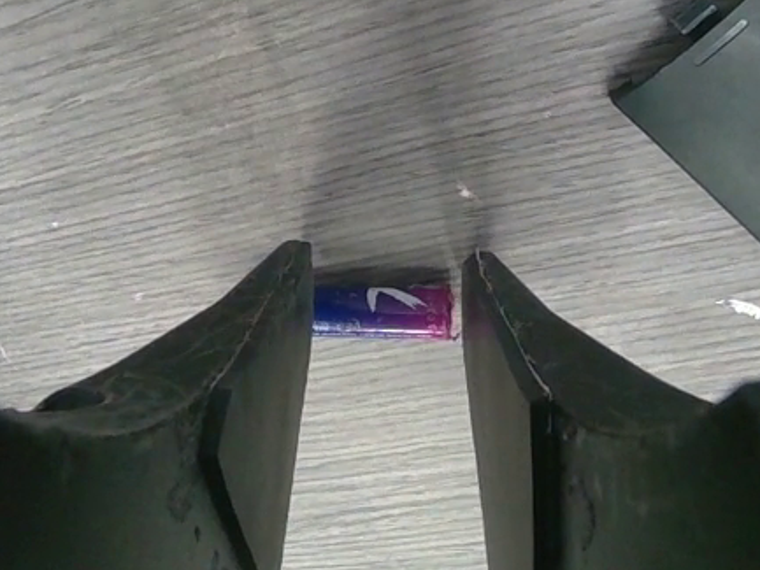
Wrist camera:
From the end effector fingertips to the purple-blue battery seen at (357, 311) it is 0.4 in.
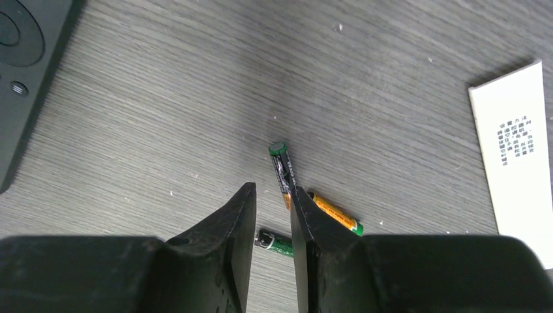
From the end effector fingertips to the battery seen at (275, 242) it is 2.2 in.
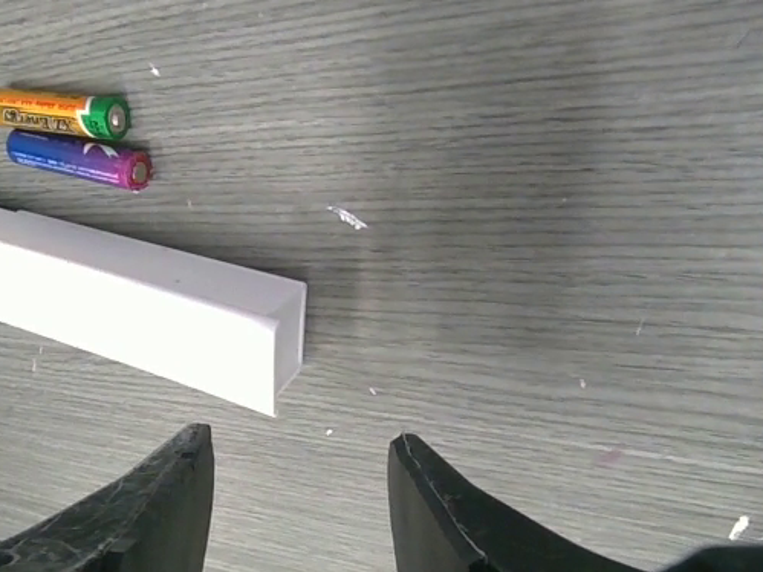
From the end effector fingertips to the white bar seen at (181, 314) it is 1.9 in.
